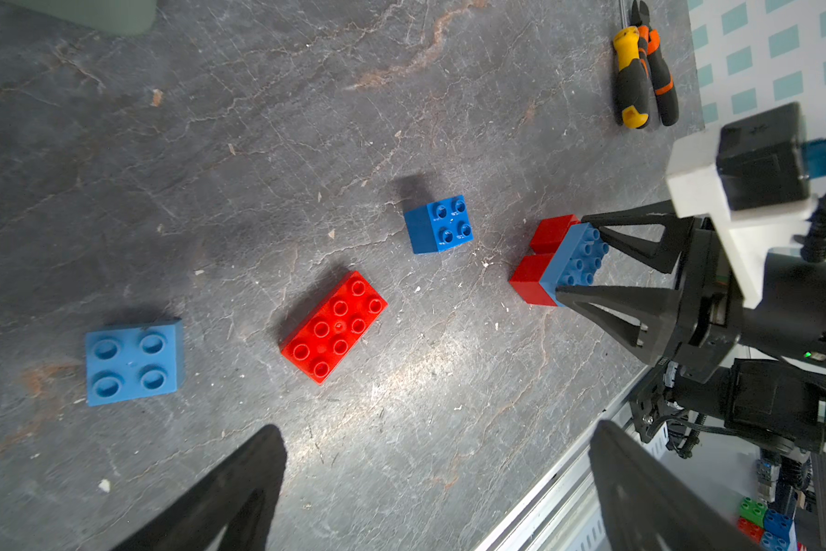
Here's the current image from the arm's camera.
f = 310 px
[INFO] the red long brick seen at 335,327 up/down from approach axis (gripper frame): 3.1 cm down.
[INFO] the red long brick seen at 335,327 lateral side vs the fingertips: Left.
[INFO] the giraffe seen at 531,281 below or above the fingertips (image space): Above.
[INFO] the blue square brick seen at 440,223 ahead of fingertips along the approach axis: 14.3 cm.
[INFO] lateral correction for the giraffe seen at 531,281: Right.
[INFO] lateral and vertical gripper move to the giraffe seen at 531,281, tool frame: 8.6 cm right / 4.4 cm down.
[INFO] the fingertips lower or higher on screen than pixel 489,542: Higher.
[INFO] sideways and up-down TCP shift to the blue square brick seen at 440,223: 0.4 cm right / 1.7 cm up.
